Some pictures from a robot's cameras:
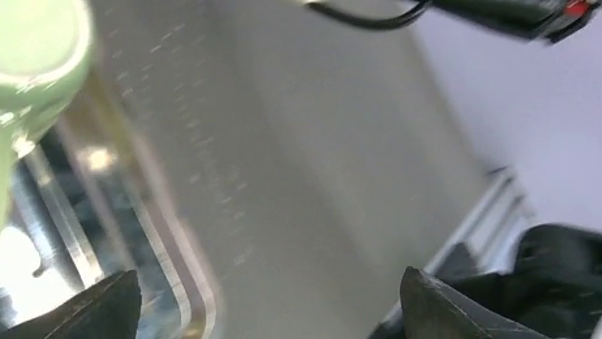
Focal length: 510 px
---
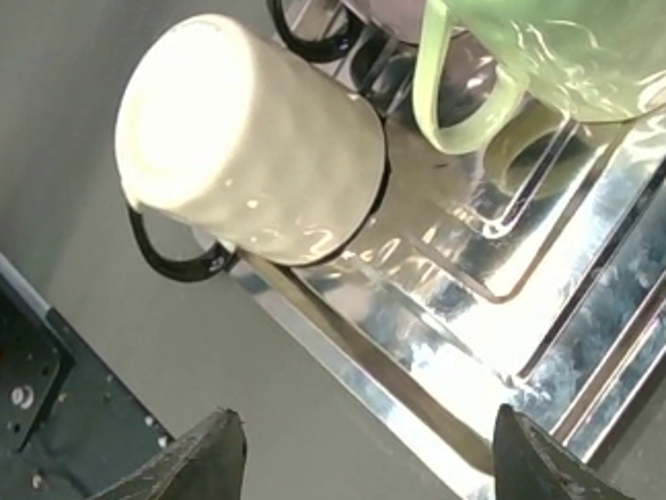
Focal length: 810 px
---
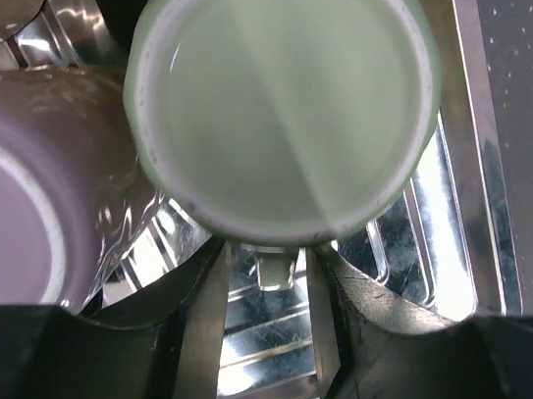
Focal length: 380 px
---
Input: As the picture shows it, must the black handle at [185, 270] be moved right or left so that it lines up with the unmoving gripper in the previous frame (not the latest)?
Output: Right.
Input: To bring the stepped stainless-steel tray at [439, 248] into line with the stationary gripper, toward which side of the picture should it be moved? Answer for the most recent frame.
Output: Left.
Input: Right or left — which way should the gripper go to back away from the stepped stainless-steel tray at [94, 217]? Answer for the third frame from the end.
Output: Right.
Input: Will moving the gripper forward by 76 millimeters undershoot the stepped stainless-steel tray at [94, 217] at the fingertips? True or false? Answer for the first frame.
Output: True.
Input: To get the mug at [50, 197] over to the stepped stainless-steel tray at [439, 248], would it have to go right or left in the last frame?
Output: Right.
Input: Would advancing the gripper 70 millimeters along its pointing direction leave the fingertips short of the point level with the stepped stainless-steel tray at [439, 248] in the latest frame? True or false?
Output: False.
